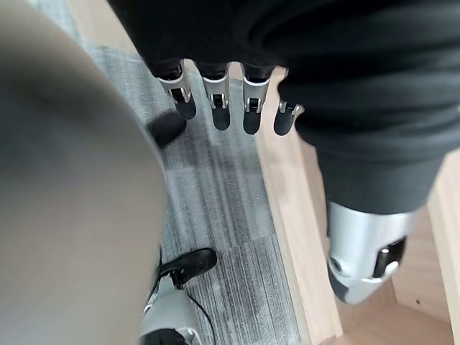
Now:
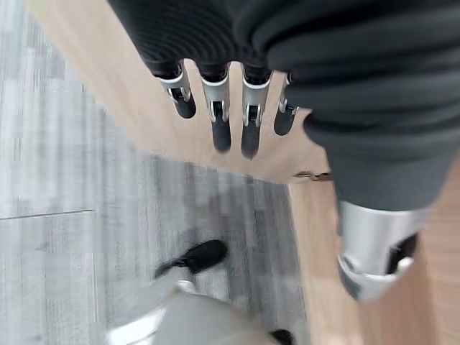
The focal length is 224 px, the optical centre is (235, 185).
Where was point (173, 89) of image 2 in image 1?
on the gripper
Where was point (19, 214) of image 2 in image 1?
out of view
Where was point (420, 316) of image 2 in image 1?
hidden
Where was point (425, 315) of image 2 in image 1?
hidden
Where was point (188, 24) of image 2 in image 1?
on the gripper
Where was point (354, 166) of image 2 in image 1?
on the gripper
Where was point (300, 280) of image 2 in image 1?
[260, 168]
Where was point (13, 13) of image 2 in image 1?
out of view
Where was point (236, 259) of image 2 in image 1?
[199, 154]
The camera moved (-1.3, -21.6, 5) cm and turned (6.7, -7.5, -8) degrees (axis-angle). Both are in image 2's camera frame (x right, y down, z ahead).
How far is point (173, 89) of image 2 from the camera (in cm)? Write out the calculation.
In image 1: it moves with the camera, so can't triangulate
Depth ~ 13.2 cm
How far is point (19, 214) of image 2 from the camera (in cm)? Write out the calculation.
In image 1: out of view, so can't triangulate
Depth ~ 51.6 cm
